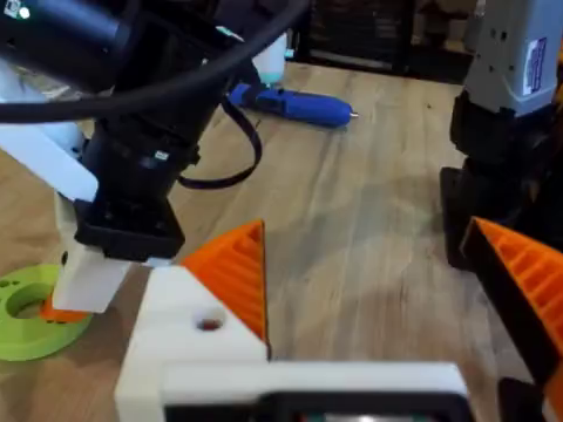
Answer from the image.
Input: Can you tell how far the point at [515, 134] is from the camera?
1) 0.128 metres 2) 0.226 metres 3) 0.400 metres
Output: 3
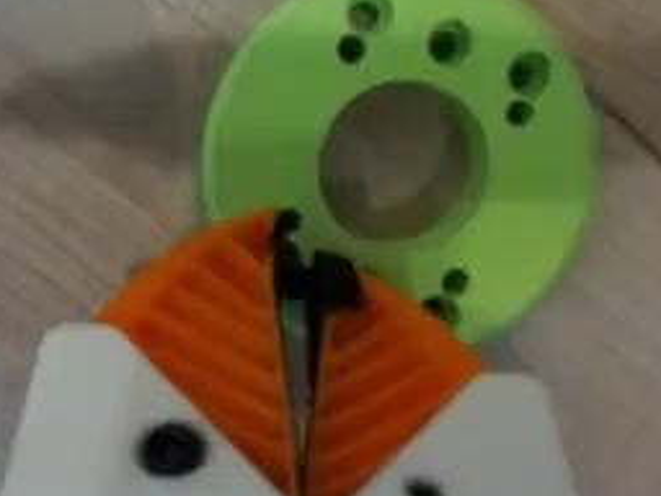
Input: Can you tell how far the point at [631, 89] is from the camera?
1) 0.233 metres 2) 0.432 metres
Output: 1
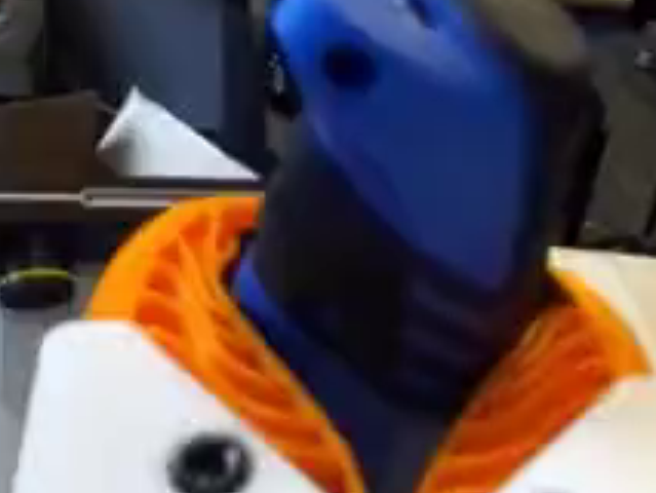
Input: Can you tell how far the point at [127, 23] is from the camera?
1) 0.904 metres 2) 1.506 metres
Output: 2
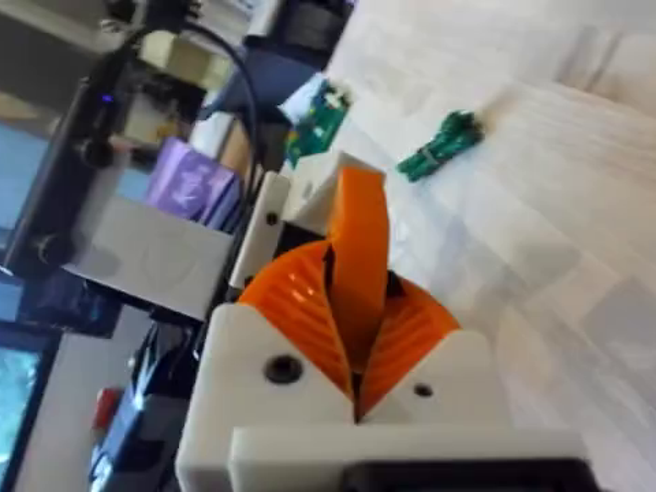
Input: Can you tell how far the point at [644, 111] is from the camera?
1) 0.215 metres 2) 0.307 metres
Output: 2
